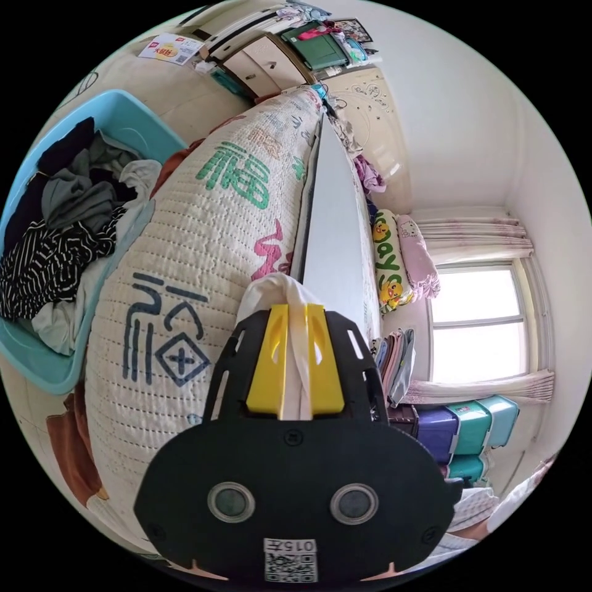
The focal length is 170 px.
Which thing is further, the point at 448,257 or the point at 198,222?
the point at 448,257

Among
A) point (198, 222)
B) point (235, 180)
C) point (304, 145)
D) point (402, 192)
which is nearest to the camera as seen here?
point (198, 222)

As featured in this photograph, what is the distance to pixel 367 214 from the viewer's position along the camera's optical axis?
1.478 m

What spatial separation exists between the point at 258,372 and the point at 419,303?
2.260 m

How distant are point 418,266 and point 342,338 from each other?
161.4cm

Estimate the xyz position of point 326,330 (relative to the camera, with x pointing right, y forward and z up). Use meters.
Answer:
(0.016, 0.097, -0.016)

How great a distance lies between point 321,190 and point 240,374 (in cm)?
41.0

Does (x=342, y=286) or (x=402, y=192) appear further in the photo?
(x=402, y=192)

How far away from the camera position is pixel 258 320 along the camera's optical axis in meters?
0.103

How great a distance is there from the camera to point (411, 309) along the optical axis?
5.958ft

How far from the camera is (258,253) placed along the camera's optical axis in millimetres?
190

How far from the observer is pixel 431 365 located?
1.520m

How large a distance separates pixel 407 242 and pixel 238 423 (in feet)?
6.024

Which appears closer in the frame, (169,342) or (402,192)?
(169,342)

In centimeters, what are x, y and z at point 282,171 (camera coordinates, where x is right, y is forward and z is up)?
(-2.9, 26.1, 23.6)

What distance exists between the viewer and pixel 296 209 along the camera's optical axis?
28.0 cm

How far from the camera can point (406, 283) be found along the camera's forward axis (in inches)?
53.54

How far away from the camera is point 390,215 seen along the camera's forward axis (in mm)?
1604

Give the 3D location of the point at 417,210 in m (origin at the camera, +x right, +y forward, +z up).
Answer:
(1.848, 2.064, 1.399)

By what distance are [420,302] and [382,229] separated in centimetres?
99.1

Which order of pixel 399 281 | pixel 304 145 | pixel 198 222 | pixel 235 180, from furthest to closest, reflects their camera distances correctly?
1. pixel 399 281
2. pixel 304 145
3. pixel 235 180
4. pixel 198 222

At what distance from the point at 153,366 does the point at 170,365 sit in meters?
0.013

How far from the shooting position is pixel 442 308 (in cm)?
180.5
